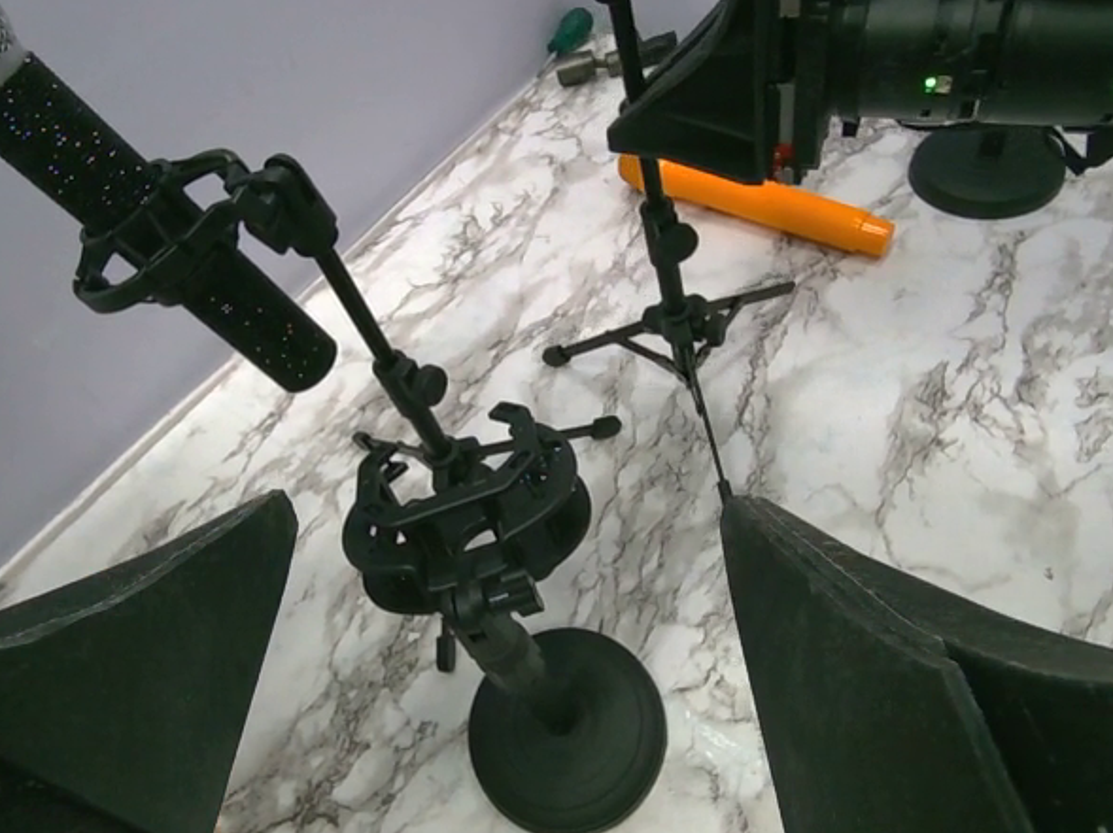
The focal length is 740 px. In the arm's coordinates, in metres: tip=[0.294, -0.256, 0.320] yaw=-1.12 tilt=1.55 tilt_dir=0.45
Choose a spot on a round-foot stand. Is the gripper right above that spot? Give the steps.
Round-foot stand: at (569, 784)
Where the gripper would land: (653, 814)
Gap right in the image ≈ -0.041 m
Gap up in the image ≈ 0.013 m
Image right, in the arm's axes = (cos(yaw), sin(yaw)) = (cos(-1.12), sin(-1.12)) = (0.436, -0.900)
Image up, in the arm's axes = (-sin(yaw), cos(yaw)) = (0.900, 0.436)
Move = gap right × image right + gap up × image up = -0.041 × (0.436, -0.900) + 0.013 × (0.900, 0.436) = (-0.006, 0.043) m
Goal = tip + move = (0.294, -0.256) + (-0.006, 0.043) = (0.288, -0.213) m
Length of the move = √((-0.006)² + 0.043²) = 0.043 m
Lined up (within 0.02 m)? 0.043 ≥ 0.02, so no
